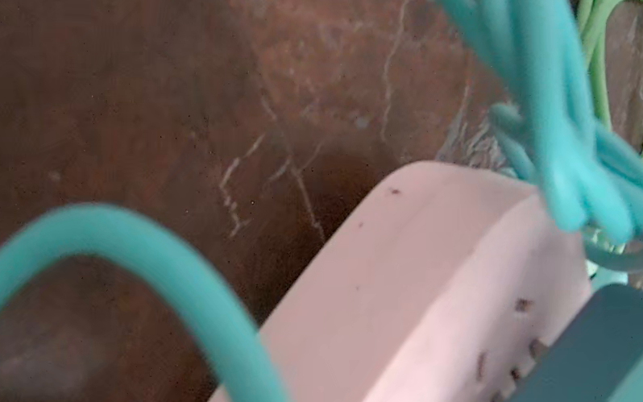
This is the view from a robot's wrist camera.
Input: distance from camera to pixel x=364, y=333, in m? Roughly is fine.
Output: The depth is 0.08 meters.
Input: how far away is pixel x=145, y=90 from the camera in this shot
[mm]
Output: I'd say 79 millimeters.
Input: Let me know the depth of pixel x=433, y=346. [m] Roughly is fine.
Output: It's 0.09 meters away.
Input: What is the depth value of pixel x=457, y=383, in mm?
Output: Roughly 92 millimeters.
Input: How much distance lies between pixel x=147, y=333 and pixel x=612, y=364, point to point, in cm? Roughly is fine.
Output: Straight line: 7 centimeters.
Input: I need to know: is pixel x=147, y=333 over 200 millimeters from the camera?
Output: No
